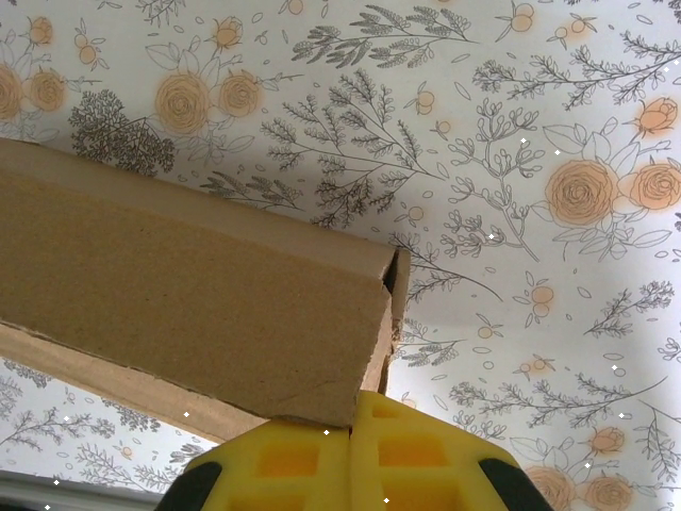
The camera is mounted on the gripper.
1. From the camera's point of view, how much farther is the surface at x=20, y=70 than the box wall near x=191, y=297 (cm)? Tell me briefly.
About 19.8 cm.
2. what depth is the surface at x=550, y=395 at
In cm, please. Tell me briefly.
About 26.8 cm.
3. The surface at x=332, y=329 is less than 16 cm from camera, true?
yes
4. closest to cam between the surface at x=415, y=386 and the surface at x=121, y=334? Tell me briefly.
The closer one is the surface at x=121, y=334.
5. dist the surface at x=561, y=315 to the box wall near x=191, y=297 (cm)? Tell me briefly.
Roughly 23.7 cm in a straight line.
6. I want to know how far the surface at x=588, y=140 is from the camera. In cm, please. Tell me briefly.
I'd say 23.9 cm.
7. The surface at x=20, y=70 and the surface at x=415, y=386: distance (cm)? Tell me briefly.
approx 35.9 cm
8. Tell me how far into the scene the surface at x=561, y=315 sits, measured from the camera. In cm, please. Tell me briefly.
About 25.8 cm.
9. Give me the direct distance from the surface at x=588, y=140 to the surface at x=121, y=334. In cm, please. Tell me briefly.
Somewhere around 25.6 cm.
